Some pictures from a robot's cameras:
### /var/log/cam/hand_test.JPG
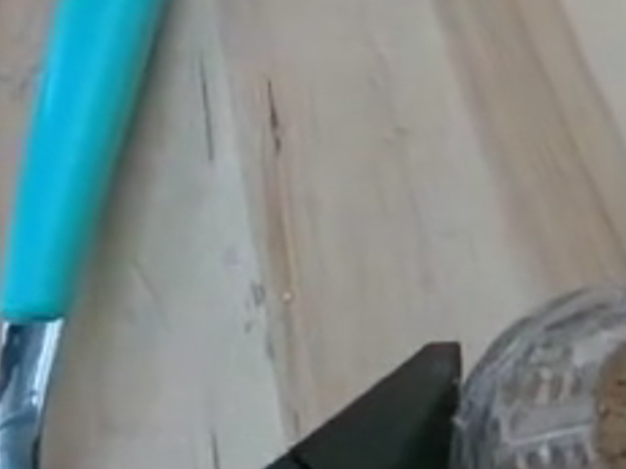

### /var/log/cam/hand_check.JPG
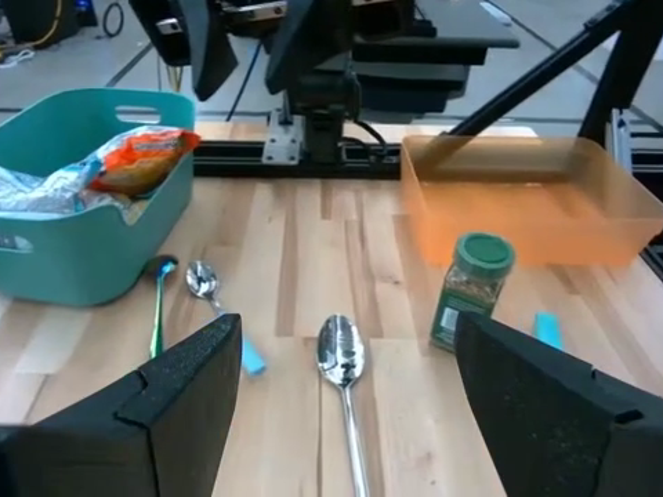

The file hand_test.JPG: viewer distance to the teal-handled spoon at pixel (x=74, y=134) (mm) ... 168
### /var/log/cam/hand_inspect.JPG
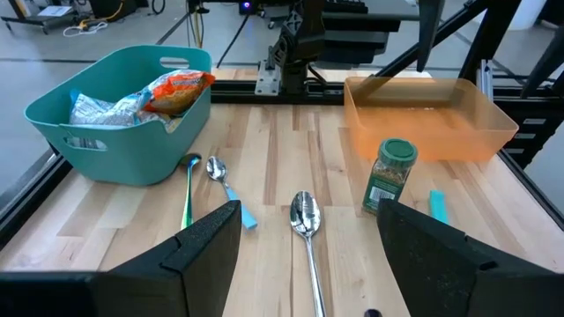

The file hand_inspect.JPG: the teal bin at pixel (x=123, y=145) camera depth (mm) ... 363
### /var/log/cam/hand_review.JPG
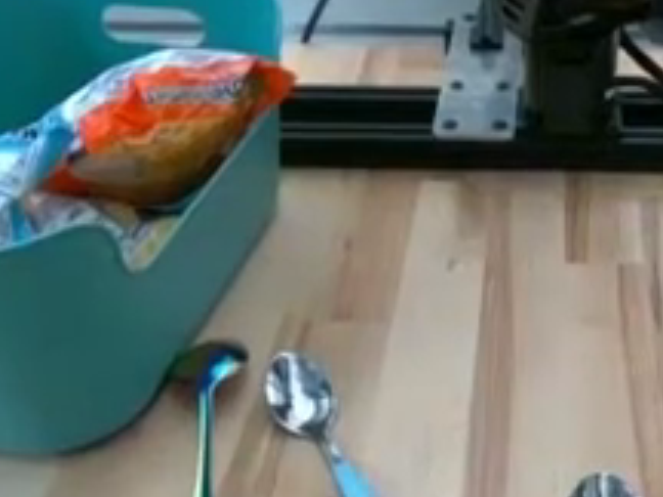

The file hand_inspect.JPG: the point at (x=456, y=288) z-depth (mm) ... 65
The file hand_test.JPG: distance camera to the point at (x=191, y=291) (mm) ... 160
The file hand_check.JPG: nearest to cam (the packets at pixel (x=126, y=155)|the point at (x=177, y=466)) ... point at (x=177, y=466)
